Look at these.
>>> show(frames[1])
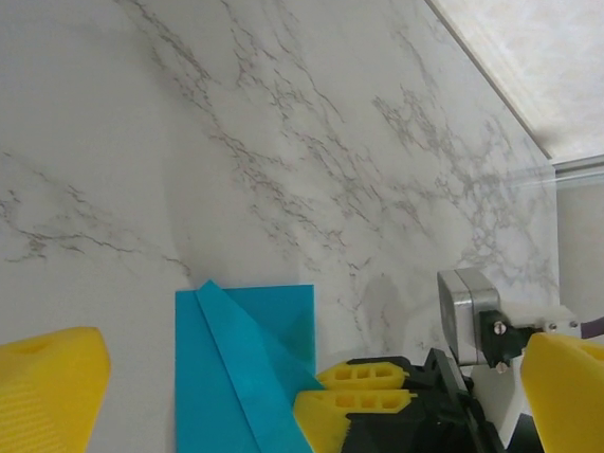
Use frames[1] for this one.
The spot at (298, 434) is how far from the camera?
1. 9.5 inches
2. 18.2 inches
1. 9.5 inches

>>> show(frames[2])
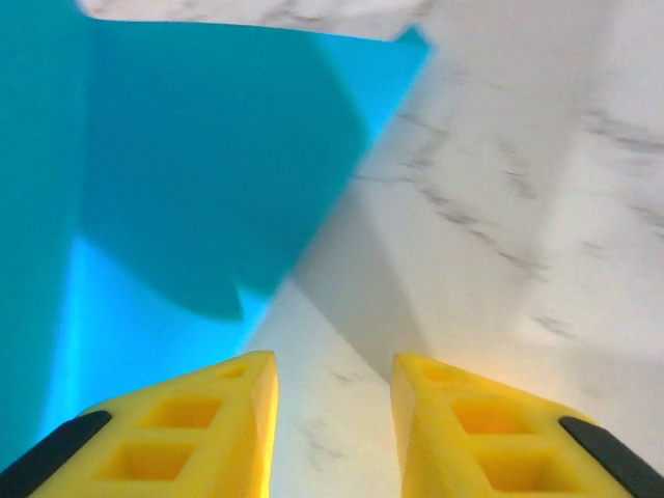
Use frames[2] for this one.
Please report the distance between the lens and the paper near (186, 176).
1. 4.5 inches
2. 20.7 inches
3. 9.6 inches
1. 4.5 inches

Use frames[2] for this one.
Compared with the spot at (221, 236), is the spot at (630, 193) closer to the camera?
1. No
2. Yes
2. Yes

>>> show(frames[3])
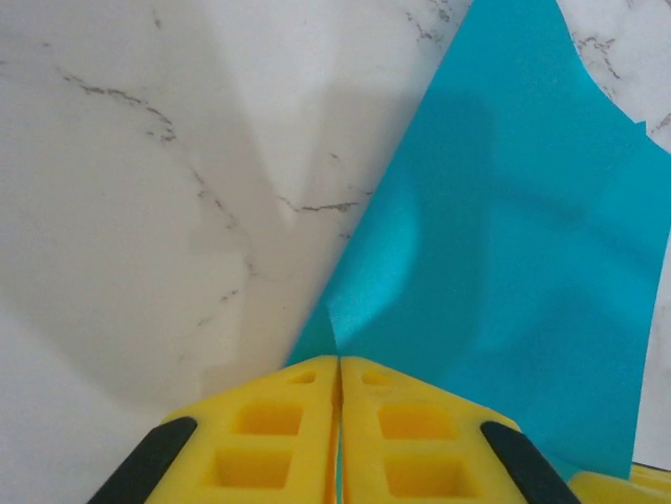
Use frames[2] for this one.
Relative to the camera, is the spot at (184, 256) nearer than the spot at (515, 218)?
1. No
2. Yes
1. No

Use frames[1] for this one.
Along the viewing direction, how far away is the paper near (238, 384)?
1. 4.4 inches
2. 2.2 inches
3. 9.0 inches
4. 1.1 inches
3. 9.0 inches

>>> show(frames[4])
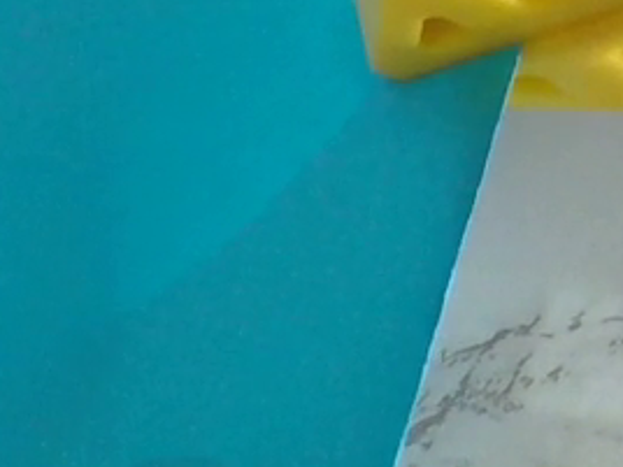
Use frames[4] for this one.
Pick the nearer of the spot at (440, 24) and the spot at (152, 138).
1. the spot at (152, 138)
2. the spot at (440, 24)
2. the spot at (440, 24)

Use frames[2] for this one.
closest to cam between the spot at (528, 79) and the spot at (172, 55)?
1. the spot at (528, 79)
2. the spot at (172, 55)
1. the spot at (528, 79)

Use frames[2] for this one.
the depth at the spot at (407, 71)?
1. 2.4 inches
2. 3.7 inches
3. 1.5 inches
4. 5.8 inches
2. 3.7 inches

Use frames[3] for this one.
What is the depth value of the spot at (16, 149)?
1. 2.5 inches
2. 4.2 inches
1. 2.5 inches

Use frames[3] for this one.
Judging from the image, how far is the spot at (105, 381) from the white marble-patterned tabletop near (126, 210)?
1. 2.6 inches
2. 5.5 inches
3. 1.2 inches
3. 1.2 inches

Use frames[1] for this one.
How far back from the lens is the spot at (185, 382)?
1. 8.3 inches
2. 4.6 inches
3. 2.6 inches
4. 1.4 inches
1. 8.3 inches

